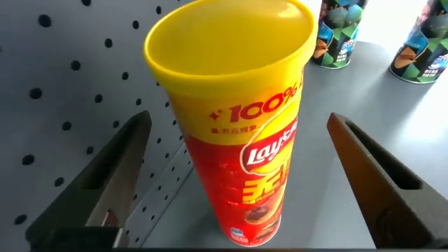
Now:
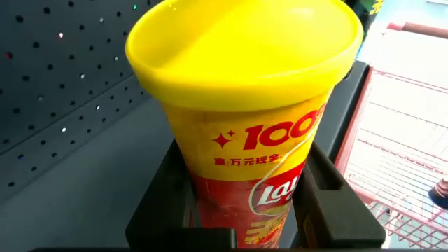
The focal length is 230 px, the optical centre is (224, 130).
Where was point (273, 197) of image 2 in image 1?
on the gripper
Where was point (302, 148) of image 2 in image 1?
on the gripper
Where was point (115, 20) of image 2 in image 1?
hidden
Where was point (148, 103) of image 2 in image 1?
hidden
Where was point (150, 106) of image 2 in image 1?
hidden
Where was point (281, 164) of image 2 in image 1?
on the gripper
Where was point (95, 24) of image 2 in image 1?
hidden
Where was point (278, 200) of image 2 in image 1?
on the gripper
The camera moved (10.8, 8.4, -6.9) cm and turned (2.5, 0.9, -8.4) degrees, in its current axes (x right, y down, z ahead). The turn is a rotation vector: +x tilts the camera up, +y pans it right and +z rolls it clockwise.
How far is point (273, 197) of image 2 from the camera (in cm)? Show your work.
Same point in image 1: it moves with the camera, so can't triangulate
Estimated depth ≈ 8.8 cm
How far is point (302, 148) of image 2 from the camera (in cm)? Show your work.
Same point in image 1: it moves with the camera, so can't triangulate
Estimated depth ≈ 7.3 cm
